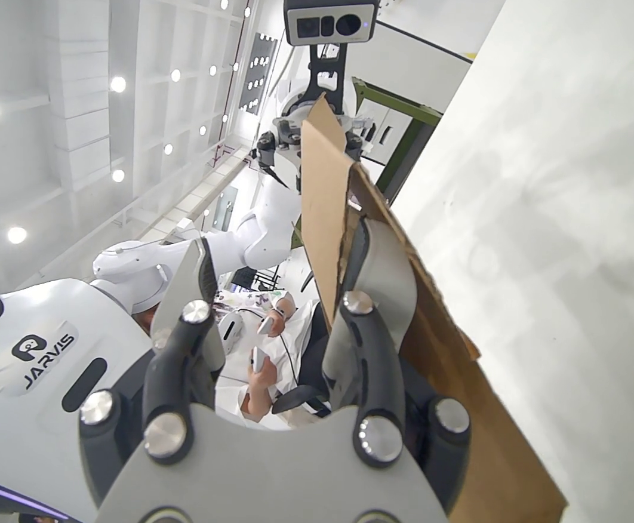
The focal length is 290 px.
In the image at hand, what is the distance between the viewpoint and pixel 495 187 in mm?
347

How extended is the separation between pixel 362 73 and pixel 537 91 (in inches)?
51.41

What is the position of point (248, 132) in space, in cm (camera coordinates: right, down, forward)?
(-166.2, -316.3, 647.8)

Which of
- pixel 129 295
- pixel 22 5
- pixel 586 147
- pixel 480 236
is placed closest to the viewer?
pixel 586 147

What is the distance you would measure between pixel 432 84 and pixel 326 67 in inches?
52.62

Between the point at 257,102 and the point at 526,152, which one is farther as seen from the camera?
the point at 257,102

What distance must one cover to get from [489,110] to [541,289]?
27.8cm

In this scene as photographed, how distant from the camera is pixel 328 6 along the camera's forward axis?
0.575ft

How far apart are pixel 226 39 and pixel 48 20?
3633 mm

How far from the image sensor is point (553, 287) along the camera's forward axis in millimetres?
246

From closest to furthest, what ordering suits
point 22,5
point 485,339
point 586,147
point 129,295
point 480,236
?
point 586,147, point 485,339, point 480,236, point 129,295, point 22,5

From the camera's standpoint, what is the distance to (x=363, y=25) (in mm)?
188

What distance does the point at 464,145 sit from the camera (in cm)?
43.3

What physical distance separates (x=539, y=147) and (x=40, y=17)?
5.12 metres

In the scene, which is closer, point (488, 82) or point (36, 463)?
point (36, 463)

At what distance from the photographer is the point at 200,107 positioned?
5.74 metres

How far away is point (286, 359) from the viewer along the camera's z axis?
3.227 feet

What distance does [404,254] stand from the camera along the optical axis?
3.67 inches

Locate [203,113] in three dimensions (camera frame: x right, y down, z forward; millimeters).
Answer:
(-2593, -3402, 5903)

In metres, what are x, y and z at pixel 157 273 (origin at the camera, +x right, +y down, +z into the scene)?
(-0.324, 0.024, 0.546)

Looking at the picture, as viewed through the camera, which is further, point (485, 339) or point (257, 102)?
point (257, 102)

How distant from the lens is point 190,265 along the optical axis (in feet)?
0.31

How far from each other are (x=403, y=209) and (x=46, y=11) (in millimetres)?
5022
